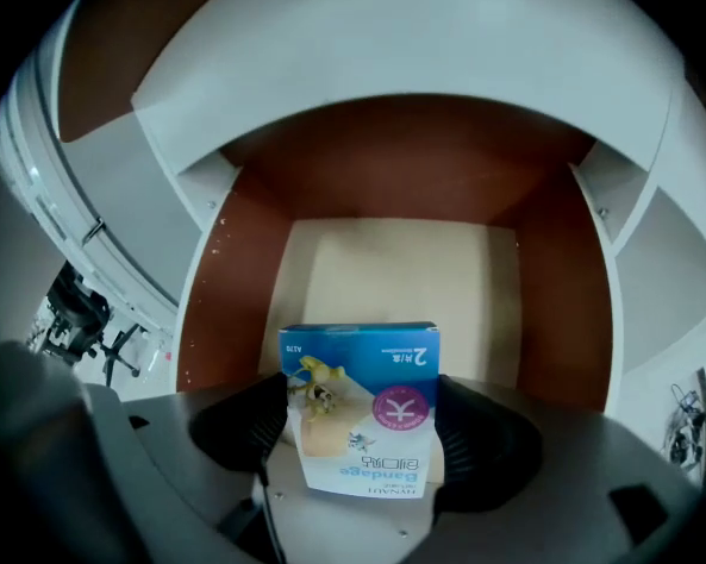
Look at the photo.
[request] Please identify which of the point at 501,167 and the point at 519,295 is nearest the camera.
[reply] That's the point at 501,167.
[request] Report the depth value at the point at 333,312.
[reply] 0.206 m from the camera.
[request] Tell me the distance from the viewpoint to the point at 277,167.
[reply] It's about 0.154 m away.
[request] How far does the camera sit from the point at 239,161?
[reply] That's 0.144 m.
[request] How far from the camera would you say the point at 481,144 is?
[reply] Around 0.096 m.
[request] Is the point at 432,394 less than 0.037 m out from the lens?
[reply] No
